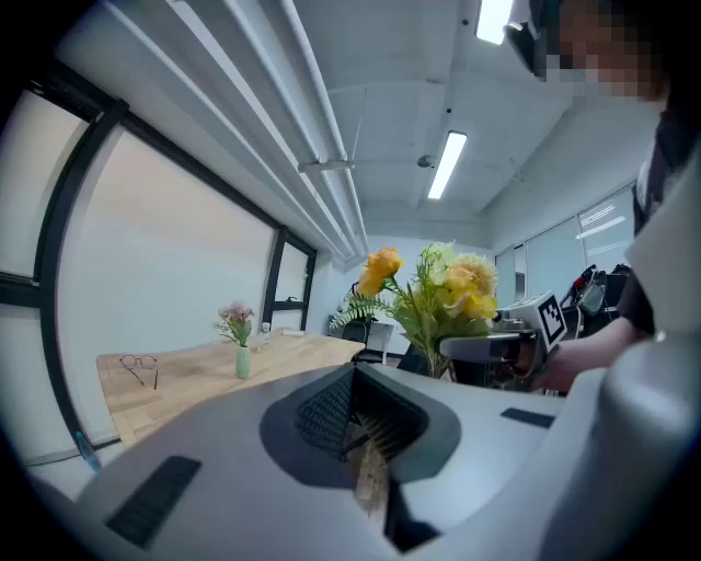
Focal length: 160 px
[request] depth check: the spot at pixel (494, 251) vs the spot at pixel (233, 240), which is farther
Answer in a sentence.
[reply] The farther one is the spot at pixel (494, 251).
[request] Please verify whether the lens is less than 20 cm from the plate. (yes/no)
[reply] There isn't a plate in this view.
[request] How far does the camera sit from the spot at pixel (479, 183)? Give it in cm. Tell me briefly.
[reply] Depth: 225.9 cm.
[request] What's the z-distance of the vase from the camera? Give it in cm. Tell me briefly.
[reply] Depth: 51.0 cm.
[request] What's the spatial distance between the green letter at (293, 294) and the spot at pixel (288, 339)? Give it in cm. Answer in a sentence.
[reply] I can't see the green letter here.
